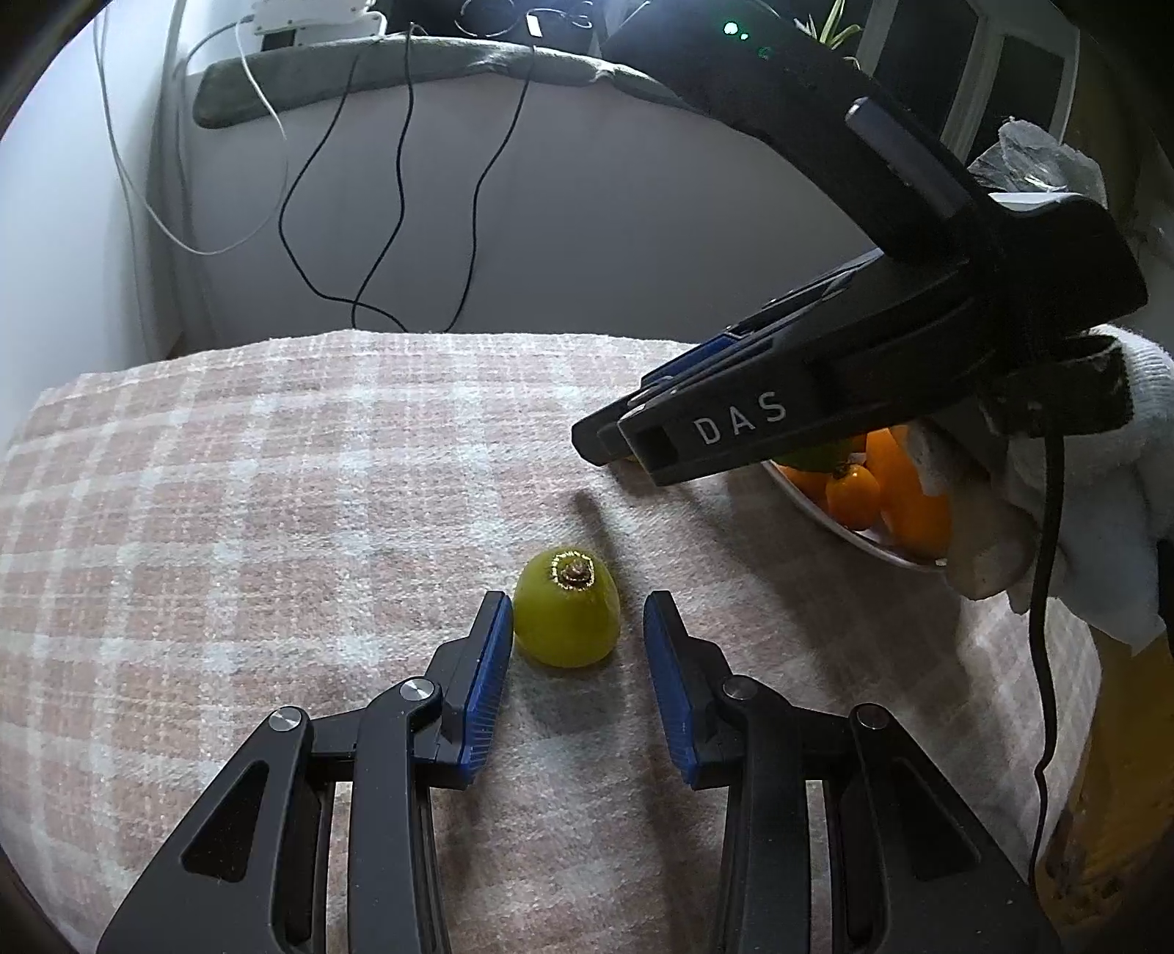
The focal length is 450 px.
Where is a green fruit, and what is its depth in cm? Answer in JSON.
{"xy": [564, 597], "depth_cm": 11.4}
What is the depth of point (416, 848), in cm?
4.3
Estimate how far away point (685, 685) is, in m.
0.08
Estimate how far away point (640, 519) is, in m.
0.17
